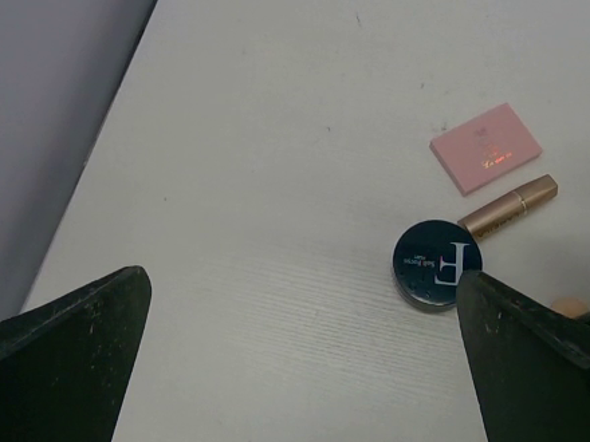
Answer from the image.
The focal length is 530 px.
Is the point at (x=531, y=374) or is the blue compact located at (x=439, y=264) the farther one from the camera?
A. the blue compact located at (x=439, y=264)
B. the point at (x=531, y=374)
A.
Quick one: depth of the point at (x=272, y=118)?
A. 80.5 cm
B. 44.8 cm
B.
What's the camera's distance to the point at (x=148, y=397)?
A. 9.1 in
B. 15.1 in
B.
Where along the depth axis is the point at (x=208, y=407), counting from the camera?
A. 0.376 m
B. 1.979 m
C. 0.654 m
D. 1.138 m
A.
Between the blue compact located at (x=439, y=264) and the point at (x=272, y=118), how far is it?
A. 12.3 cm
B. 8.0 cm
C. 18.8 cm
C.
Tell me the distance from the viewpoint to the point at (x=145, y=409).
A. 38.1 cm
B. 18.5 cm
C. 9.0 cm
A.
